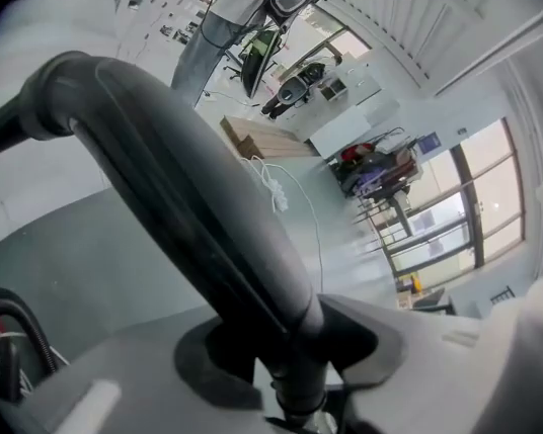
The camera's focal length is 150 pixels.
Camera-to-spot at pixel (274, 100) range (metres)? Digits only. -> 2.19
Distance between the spot at pixel (278, 154) and the spot at pixel (360, 179) please
Measure in metres. Digits only. -> 1.84
Of the spot at pixel (397, 195) and the spot at pixel (417, 236), is the latter farther from the camera? Reply YES or NO. -> YES
Determine whether the spot at pixel (360, 179) is positioned at a distance of less than 1 metre from the camera. Reply YES or NO. -> NO
Which lies at the greater depth: the spot at pixel (161, 292) or the spot at pixel (278, 154)? -> spot at pixel (278, 154)
What distance is the spot at pixel (162, 286) from the camera at (metres)? Digits only. -> 0.36
